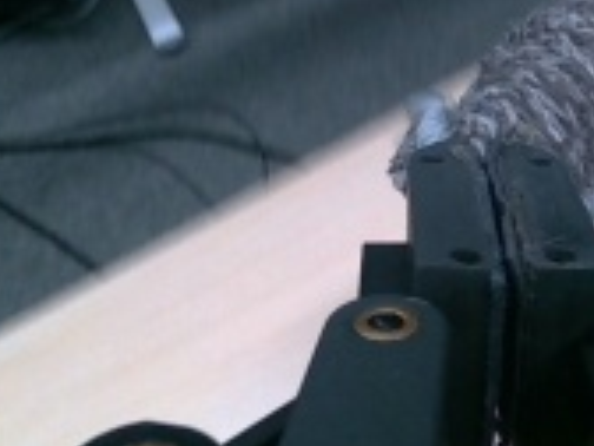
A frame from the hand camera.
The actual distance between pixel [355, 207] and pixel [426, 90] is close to 1.07 meters.
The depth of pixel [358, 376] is 0.07 meters.
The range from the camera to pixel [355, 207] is 0.48 meters.
